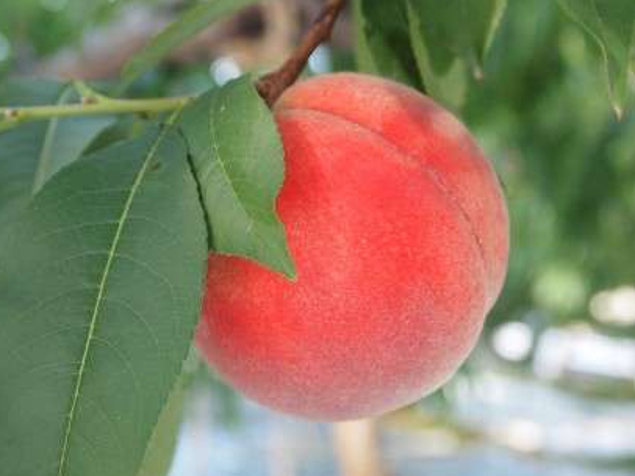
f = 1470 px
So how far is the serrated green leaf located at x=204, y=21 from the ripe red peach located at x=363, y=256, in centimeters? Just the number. 11
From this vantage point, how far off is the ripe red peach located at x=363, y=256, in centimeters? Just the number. 30
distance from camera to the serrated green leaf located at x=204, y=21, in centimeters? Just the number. 38
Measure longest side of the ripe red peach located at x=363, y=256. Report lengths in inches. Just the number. 3
